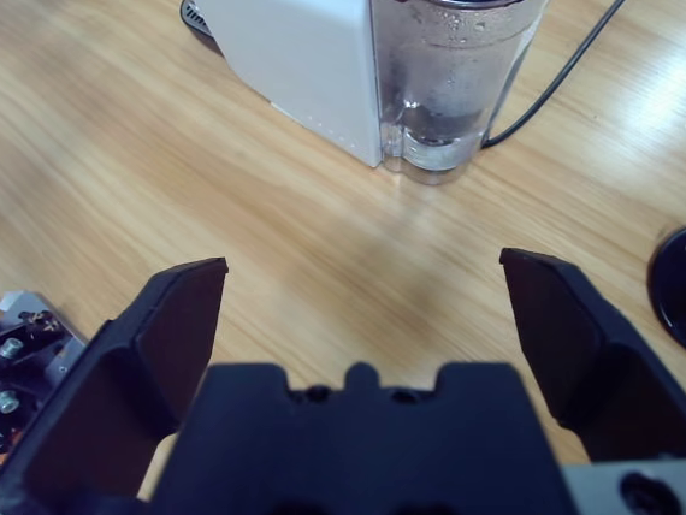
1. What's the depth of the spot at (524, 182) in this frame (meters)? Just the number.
0.301
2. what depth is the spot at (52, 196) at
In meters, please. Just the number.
0.364
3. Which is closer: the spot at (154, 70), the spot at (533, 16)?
spot at (533, 16)
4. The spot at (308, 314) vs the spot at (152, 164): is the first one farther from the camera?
no
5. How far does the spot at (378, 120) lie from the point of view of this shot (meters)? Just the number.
0.262
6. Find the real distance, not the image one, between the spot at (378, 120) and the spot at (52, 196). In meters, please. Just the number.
0.329
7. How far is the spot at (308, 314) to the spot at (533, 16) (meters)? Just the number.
0.236
